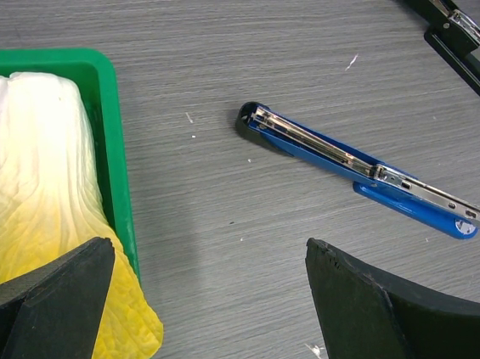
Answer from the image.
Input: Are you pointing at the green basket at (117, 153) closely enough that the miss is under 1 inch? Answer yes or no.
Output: no
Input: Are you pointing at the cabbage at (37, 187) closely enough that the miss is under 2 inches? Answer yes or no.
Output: no
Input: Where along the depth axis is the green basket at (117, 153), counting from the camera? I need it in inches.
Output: 8.7
